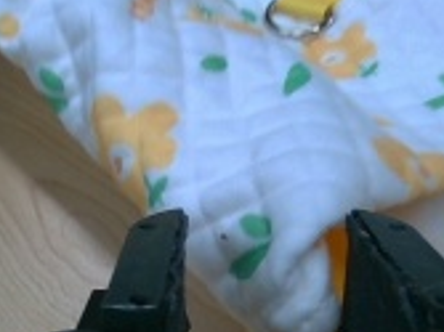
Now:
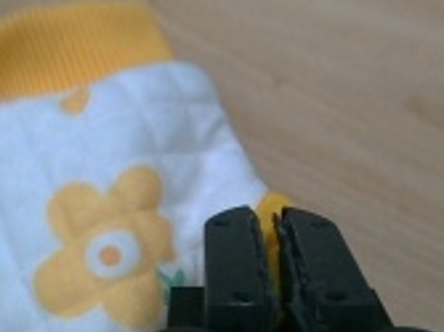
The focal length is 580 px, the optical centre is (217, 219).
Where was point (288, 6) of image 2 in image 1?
out of view
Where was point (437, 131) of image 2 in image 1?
out of view
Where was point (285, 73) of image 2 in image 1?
out of view
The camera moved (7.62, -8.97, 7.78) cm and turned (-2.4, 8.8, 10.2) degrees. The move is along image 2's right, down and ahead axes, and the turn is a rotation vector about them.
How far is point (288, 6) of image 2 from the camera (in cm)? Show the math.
Same point in image 1: out of view, so can't triangulate
Depth by eye ≈ 17.5 cm
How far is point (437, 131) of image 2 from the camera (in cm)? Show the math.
Same point in image 1: out of view, so can't triangulate
Depth by eye ≈ 14.6 cm
